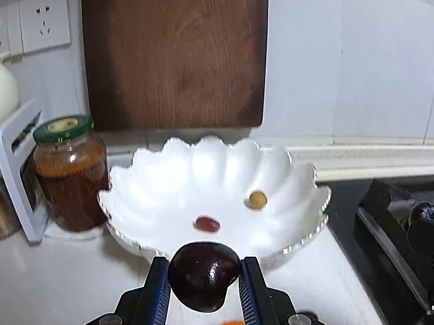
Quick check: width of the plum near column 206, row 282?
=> The plum near column 206, row 282: about 2.5 centimetres.
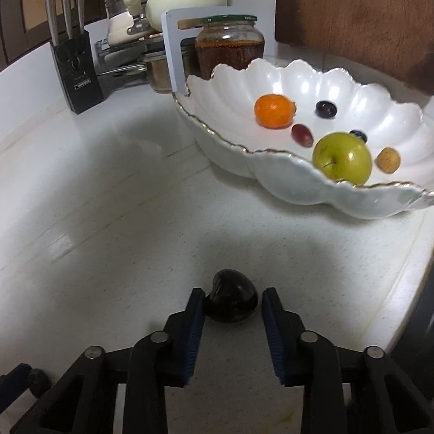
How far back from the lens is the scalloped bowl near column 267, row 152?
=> I'd say 10.0 centimetres.
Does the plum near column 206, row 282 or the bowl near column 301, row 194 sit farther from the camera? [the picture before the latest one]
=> The bowl, it's more distant.
